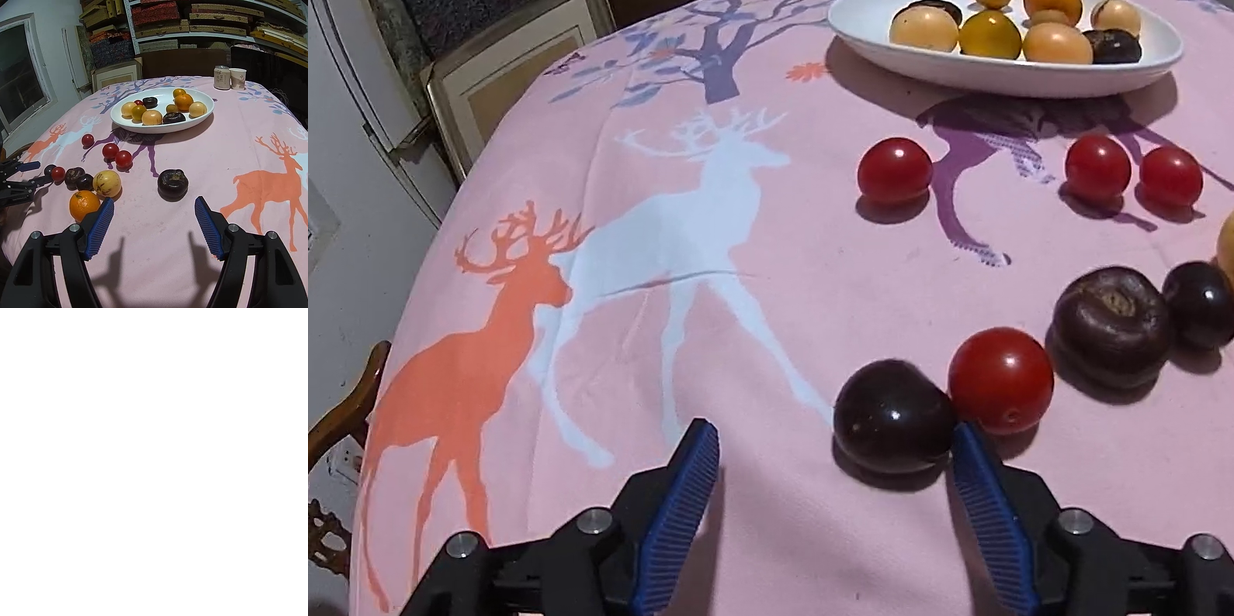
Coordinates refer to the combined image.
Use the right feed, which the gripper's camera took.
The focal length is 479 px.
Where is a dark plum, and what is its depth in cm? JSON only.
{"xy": [893, 426], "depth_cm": 11.3}
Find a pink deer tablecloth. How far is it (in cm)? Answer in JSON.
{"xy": [686, 343], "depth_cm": 16.6}
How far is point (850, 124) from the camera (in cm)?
24.8
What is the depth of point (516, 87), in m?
1.027
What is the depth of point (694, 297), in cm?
17.9
